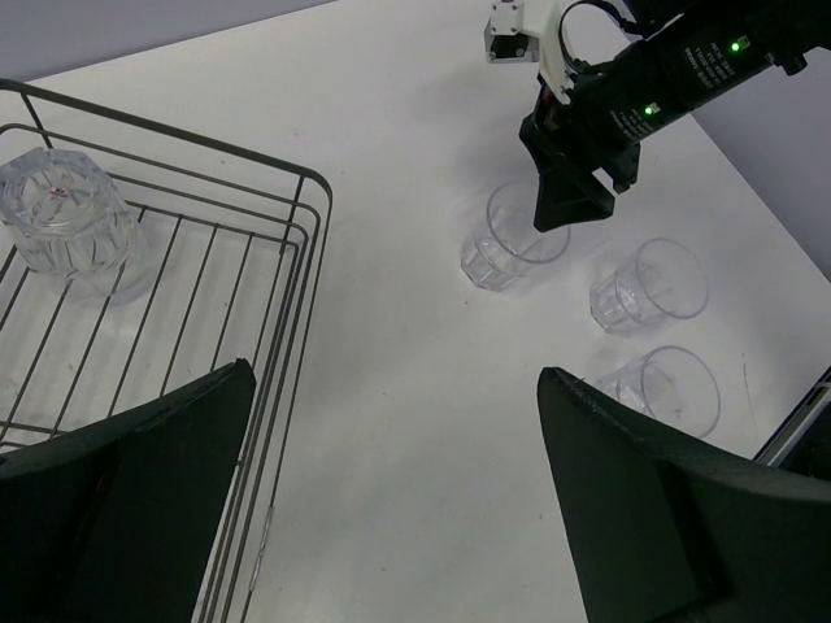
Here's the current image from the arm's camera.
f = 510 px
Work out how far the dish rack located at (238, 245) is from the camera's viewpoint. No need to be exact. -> 46 cm
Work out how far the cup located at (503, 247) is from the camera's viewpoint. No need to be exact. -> 54 cm
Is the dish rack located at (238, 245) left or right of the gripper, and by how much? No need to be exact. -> 16 cm to the left
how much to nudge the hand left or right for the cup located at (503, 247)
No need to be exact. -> 10 cm to the right
